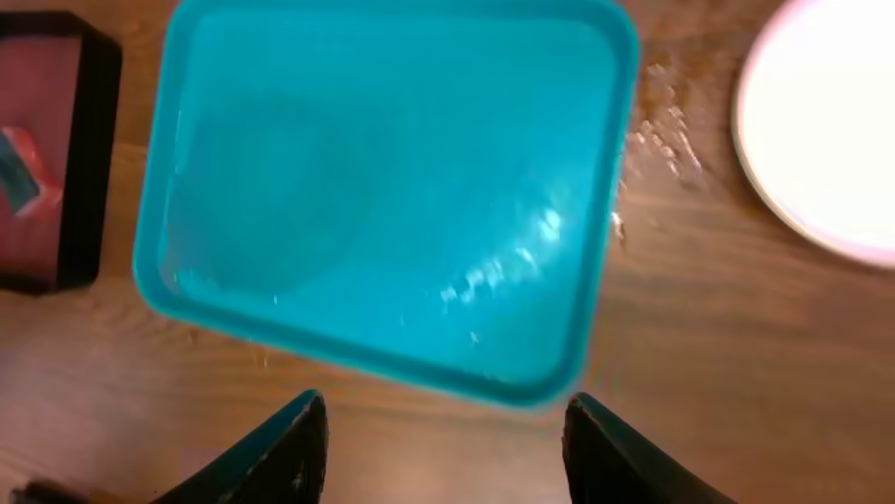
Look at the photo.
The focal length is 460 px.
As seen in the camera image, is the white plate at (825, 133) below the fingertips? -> no
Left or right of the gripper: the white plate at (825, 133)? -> right
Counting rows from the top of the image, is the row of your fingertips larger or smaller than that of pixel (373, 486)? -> smaller
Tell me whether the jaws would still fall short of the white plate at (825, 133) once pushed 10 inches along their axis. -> no
